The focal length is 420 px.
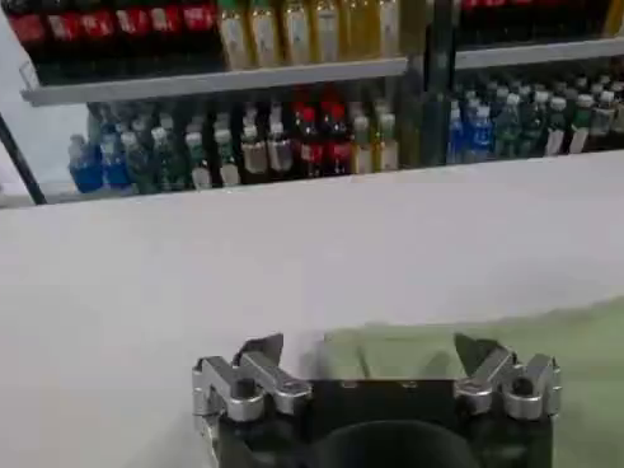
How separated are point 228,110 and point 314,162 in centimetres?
31.7

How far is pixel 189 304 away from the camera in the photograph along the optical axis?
279mm

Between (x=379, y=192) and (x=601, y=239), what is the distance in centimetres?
17.7

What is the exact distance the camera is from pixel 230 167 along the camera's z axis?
3.741ft

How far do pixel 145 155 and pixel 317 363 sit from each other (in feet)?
3.295

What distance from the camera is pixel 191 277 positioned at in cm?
30.0

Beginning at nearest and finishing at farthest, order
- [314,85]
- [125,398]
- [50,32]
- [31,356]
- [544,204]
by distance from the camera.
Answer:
[125,398] < [31,356] < [544,204] < [50,32] < [314,85]

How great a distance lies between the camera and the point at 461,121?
3.764ft

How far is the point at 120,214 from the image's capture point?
37.9 centimetres

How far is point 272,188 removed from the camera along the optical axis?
1.288ft

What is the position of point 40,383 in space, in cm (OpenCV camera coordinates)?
(-14.8, 8.2, 23.9)

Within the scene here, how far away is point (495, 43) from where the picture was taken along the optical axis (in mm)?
1021

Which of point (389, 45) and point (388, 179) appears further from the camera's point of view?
point (389, 45)

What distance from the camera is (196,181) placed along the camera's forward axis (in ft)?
3.779

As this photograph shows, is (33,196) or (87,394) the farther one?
(33,196)

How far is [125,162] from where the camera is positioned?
1.107 metres

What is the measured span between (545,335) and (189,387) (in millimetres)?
199

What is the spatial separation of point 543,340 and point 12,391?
0.292 metres

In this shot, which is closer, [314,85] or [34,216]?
[34,216]

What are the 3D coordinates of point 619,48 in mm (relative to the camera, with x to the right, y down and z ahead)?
(798, -480, 1024)

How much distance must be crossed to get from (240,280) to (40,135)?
5.477 feet

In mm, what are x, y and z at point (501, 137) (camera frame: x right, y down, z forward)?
(533, -270, 1140)

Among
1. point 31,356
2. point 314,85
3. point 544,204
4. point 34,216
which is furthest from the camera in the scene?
point 314,85
